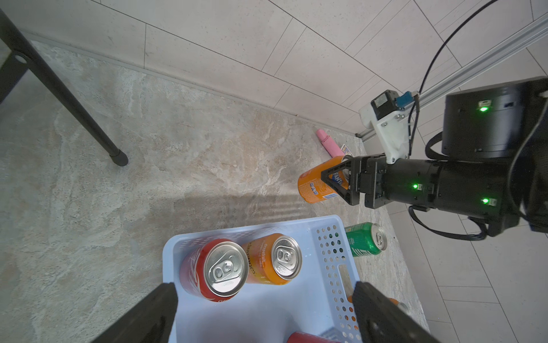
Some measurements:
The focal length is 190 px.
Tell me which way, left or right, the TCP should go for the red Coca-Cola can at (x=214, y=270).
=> Left.
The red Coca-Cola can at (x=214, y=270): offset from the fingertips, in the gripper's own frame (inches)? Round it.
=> Left by 2 inches, down by 3 inches, forward by 3 inches.
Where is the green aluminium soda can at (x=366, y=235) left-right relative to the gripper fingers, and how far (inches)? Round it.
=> Right by 8 inches.
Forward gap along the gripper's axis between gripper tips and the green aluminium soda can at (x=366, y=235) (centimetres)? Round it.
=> 24 centimetres.
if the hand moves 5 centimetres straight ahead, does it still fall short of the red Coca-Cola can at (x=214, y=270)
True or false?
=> True.
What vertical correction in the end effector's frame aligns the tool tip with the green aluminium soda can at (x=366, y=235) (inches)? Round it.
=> Down by 7 inches.
